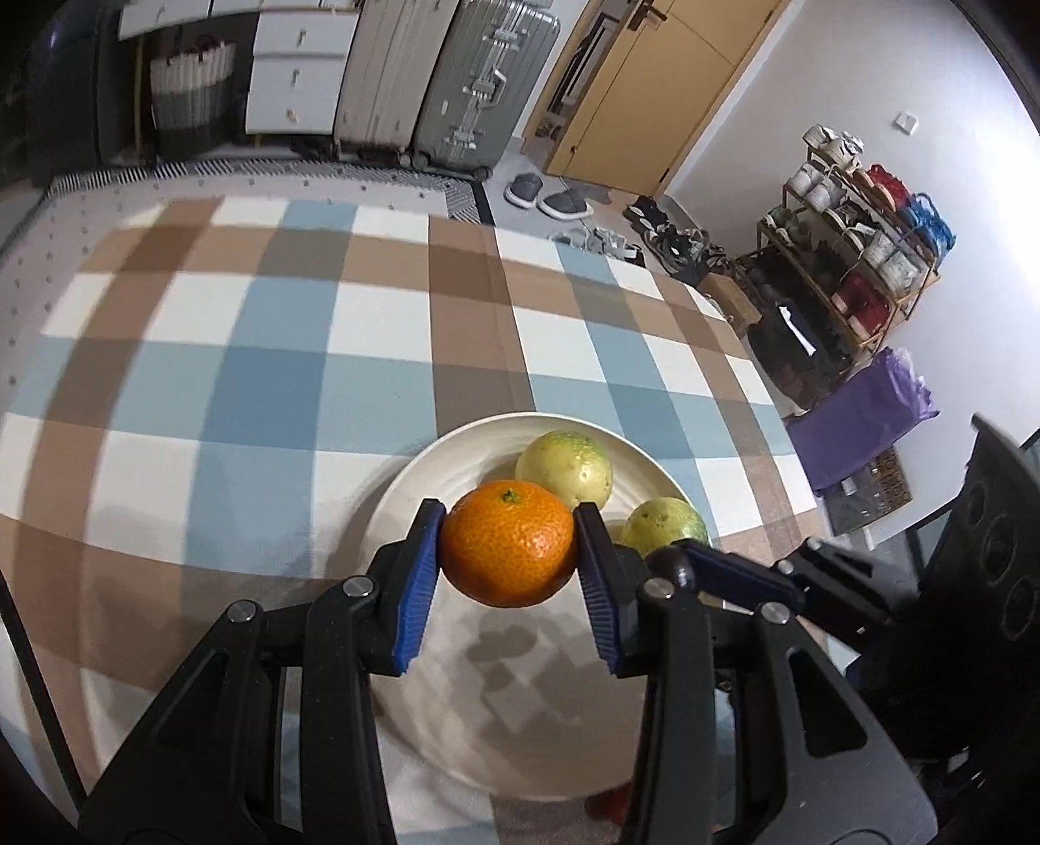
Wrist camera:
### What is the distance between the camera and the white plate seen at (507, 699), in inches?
5.8 in

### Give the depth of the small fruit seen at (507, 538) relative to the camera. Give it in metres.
0.100 m

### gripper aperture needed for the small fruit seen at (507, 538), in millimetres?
38 mm

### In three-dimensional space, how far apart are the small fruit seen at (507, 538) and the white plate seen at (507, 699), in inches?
4.4 in

